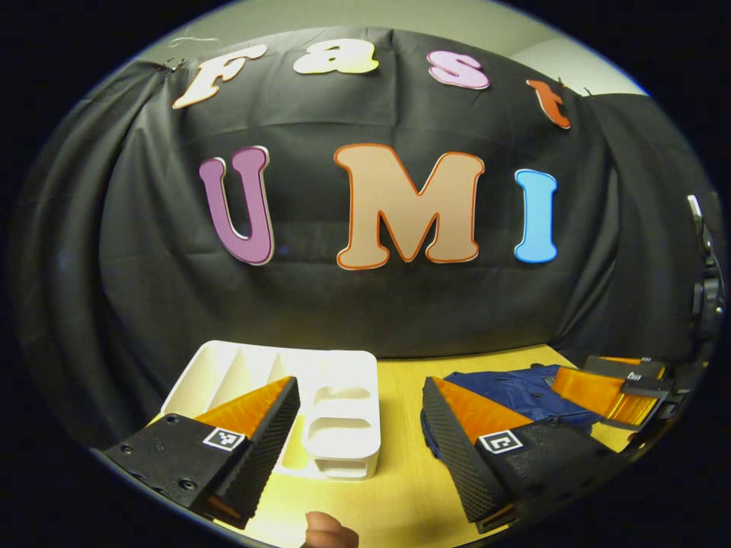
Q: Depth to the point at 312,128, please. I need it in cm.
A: 42.7 cm.
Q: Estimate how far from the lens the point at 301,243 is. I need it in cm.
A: 47.9 cm.
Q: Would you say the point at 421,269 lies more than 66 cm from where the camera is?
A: No.
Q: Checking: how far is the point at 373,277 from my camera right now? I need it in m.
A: 0.508 m.
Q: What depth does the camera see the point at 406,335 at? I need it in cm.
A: 55.4 cm.
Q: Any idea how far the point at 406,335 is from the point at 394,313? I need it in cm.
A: 7.4 cm.
